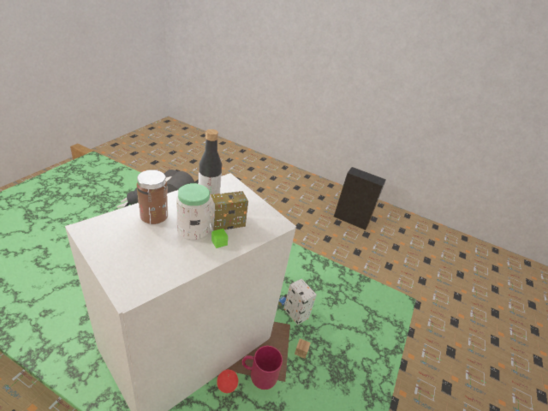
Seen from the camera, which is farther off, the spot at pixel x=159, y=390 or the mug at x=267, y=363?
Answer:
the mug at x=267, y=363
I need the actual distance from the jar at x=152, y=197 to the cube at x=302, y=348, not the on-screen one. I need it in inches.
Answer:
about 30.1 in
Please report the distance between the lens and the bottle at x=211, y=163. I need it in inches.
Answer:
about 36.4 in
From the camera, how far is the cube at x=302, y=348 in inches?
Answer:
about 50.0 in
